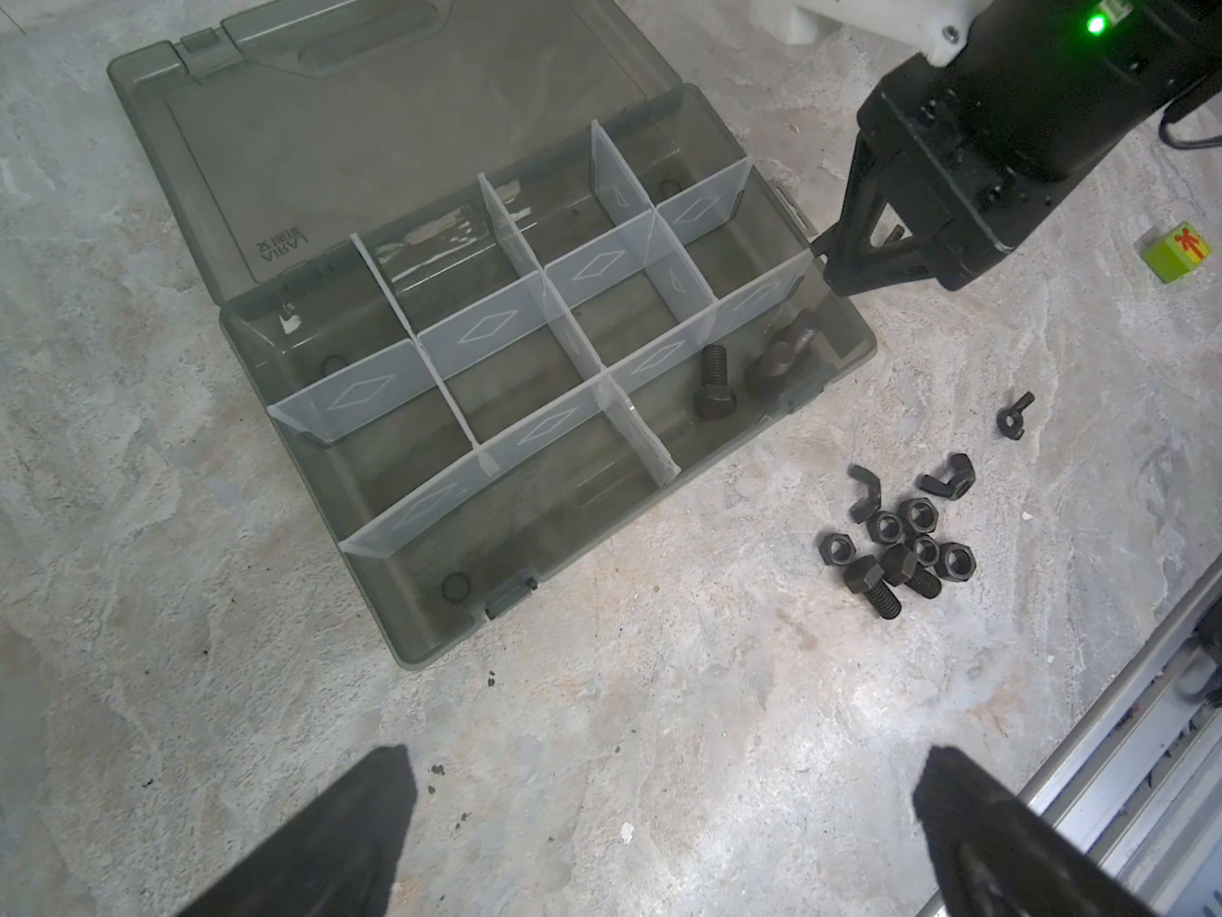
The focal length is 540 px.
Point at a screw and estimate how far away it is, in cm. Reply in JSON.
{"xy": [717, 398], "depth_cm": 32.0}
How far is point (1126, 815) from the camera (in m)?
0.32
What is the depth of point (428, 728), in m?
0.28
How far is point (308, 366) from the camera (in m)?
0.31
